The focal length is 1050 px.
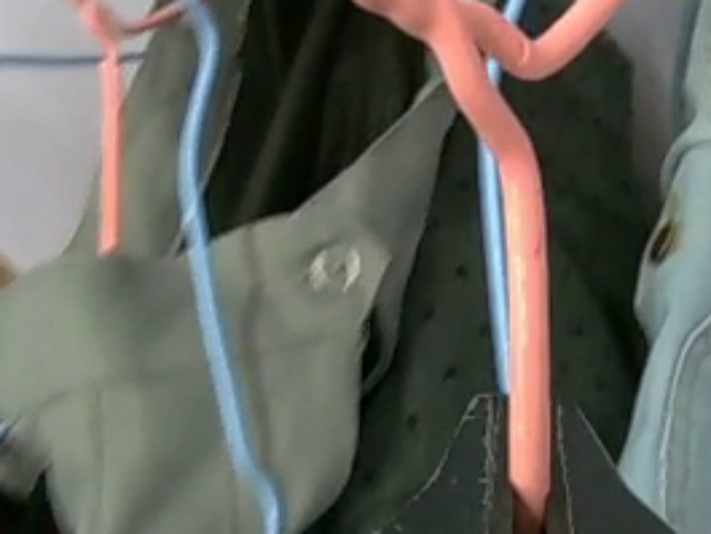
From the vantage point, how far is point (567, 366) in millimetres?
399

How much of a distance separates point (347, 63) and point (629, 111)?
0.514 feet

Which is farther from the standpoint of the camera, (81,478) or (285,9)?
(285,9)

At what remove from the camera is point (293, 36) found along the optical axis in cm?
46.7

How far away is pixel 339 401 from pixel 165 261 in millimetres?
67

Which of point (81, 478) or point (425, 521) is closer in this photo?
point (425, 521)

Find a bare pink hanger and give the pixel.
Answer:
[521,250]

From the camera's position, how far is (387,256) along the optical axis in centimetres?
33.3

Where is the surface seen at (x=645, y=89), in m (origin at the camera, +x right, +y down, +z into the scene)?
(0.171, -0.105, 0.608)

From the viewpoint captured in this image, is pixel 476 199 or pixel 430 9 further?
pixel 476 199

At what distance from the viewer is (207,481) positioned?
0.31 meters

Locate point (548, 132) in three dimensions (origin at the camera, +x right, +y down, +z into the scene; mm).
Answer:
(86, -60, 461)

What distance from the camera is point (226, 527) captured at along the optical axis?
307mm

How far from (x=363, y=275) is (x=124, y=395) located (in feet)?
0.26

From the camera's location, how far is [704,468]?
1.024ft

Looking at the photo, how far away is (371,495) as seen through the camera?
33.8 centimetres

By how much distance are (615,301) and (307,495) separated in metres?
0.19

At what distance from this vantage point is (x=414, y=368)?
0.36m
